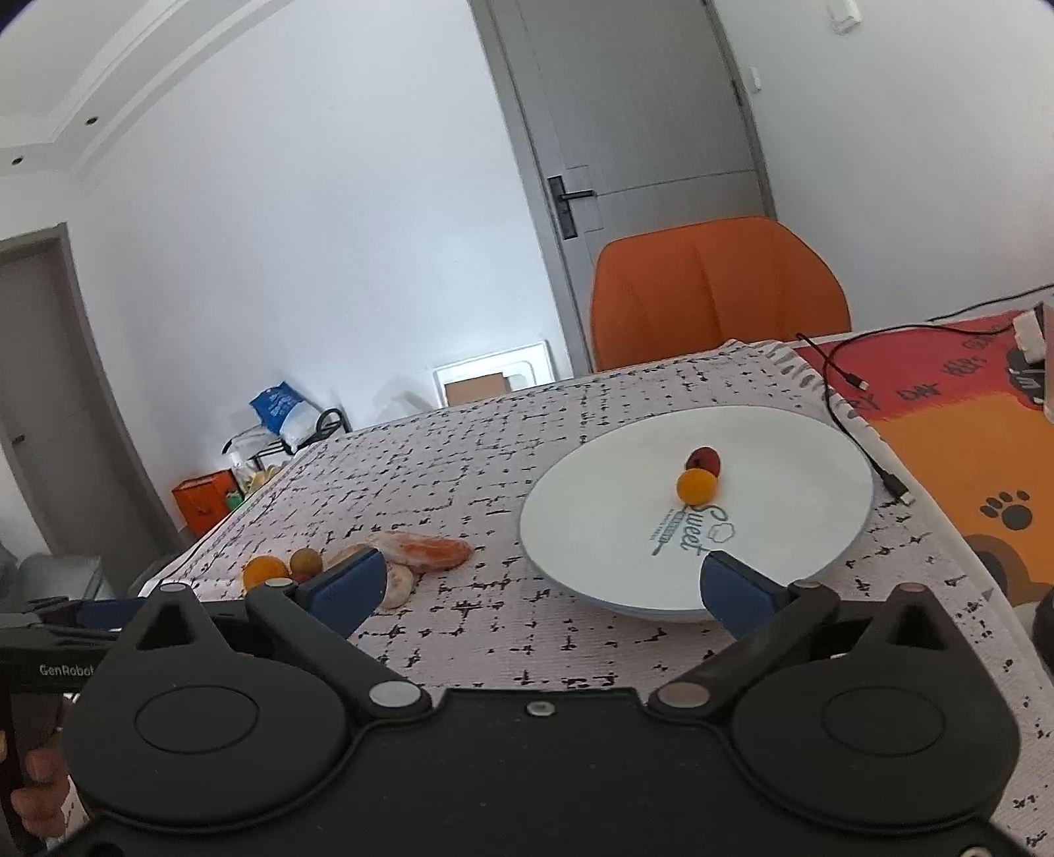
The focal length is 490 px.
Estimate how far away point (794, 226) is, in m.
1.407
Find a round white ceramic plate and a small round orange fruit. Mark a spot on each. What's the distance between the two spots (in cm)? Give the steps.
Round white ceramic plate: pixel (605, 528), depth ≈ 30.3 cm
Small round orange fruit: pixel (697, 486), depth ≈ 29.6 cm
Offset in the image plane ≈ 6.3 cm
Depth offset = 30.3 − 29.6 = 0.7 cm
Straight-line distance = √(offset in the image plane² + depth offset²) = √(6.3² + 0.7²) = 6.3 cm
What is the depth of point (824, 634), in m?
0.072
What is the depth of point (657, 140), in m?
1.481
